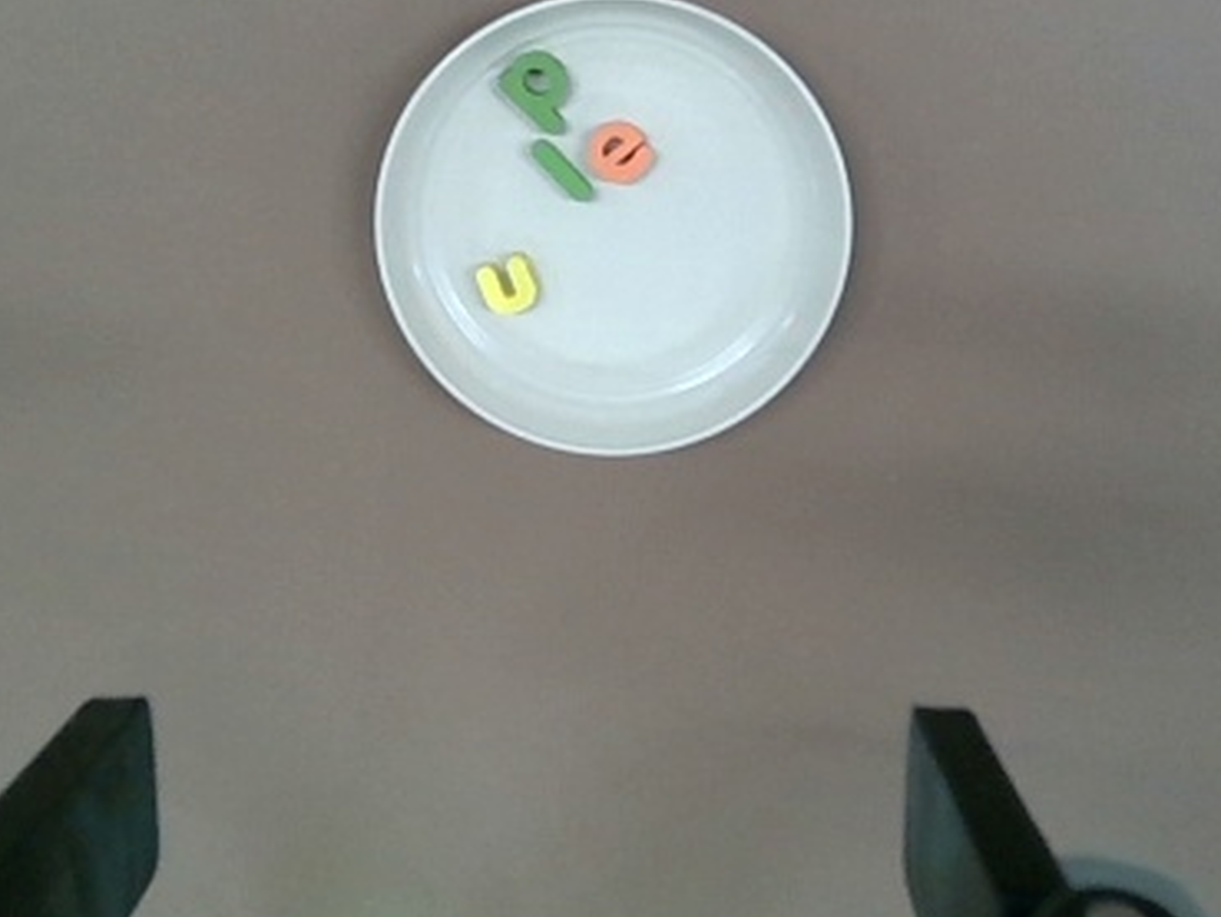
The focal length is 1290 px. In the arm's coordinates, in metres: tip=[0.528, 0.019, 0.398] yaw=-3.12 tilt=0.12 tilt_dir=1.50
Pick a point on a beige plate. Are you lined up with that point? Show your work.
Beige plate: at (666, 352)
Where the gripper would land: (601, 195)
Offset right in the picture ≈ 0.028 m
Offset up in the picture ≈ -0.070 m
Picture right, in the arm's axes = (cos(yaw), sin(yaw)) = (cos(-3.12), sin(-3.12)) = (-1.000, -0.022)
Picture up, in the arm's axes = (-sin(yaw), cos(yaw)) = (0.022, -1.000)
Move = offset right * picture right + offset up * picture up = 0.028 * (-1.000, -0.022) + (-0.070) * (0.022, -1.000) = (-0.030, 0.069) m
New position = tip + move = (0.528, 0.019) + (-0.030, 0.069) = (0.498, 0.088) m
Distance to move = sqrt((-0.030)^2 + 0.069^2) = 0.075 m
Lined up (within 0.02 m)? 0.075 >= 0.02, so no
